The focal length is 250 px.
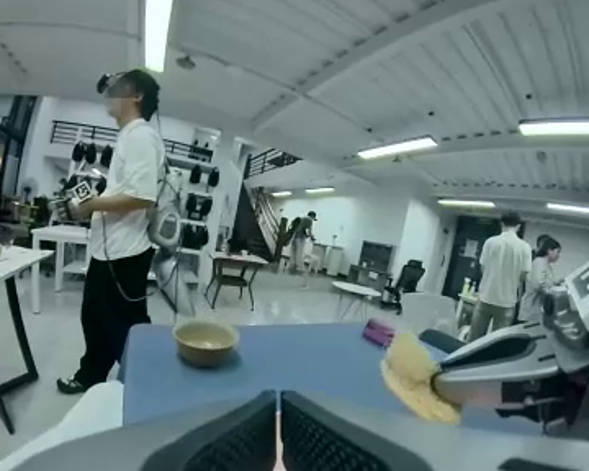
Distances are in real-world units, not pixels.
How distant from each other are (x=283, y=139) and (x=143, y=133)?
11.283ft

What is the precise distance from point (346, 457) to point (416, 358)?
6.17 inches

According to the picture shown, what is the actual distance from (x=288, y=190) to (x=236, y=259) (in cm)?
286.4

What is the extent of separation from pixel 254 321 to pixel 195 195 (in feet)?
6.05

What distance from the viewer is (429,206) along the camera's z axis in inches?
188.31

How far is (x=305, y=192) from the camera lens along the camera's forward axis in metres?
5.61

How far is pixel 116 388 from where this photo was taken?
1.124ft

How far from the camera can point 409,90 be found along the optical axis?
95.28 inches

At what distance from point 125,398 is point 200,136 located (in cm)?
484.5

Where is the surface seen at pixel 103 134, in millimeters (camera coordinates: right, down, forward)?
(-3117, -1790, 3365)

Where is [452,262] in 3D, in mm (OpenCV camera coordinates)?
(3570, 530, 5112)

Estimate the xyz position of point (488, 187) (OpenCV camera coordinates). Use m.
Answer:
(3.633, -0.987, 4.075)

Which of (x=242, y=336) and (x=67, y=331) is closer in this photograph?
(x=242, y=336)

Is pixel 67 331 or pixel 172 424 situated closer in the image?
pixel 172 424

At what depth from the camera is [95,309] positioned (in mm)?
830

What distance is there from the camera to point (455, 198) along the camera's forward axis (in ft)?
14.87

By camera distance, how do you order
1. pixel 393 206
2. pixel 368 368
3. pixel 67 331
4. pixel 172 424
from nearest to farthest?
1. pixel 172 424
2. pixel 368 368
3. pixel 67 331
4. pixel 393 206

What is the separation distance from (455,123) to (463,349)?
11.426ft

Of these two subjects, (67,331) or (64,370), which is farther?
(67,331)

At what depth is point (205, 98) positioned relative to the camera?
329.5 centimetres

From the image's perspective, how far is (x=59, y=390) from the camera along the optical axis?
835mm

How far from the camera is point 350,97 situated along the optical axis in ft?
9.17

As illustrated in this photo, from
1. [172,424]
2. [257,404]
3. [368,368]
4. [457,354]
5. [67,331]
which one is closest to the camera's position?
[172,424]
